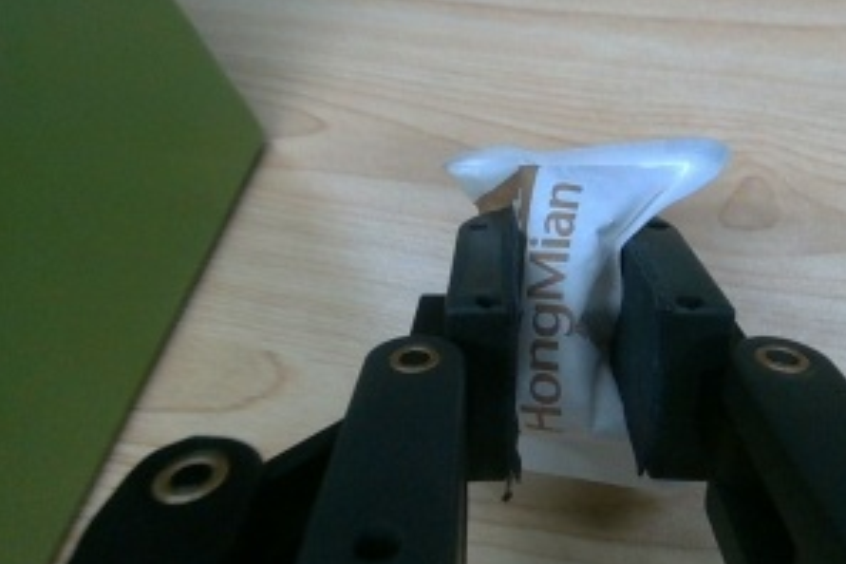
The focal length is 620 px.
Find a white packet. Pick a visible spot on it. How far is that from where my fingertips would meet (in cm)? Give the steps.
Where the fingertips would meet: pixel (549, 272), depth ≈ 11.2 cm
White packet: pixel (588, 195), depth ≈ 9.2 cm
Forward = object depth - fingertip depth = 9.2 - 11.2 = -2.0 cm
Right of the fingertips ≈ 0.4 cm
Down from the fingertips ≈ -1.3 cm
Distance = √(forward² + right² + down²) = √((-2.0)² + 0.4² + (-1.3)²) = 2.4 cm
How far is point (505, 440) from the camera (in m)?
0.08
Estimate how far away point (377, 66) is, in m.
0.17
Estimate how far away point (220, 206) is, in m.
0.14
